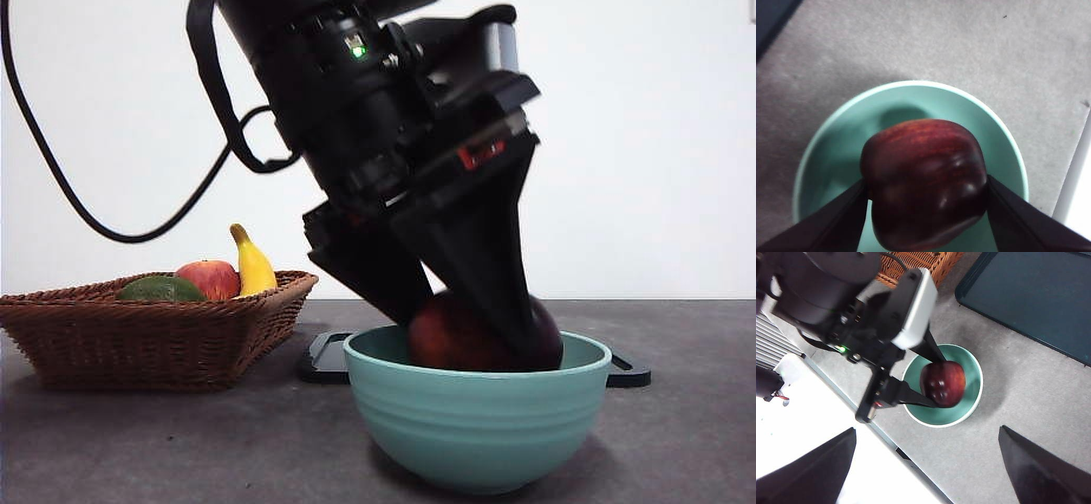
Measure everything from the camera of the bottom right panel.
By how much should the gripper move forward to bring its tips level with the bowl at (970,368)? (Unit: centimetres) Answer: 21.1
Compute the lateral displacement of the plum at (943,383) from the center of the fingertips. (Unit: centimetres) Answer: right 1.8
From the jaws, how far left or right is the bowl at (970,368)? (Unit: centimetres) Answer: right 6.1
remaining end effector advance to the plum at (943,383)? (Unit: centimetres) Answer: 15.4
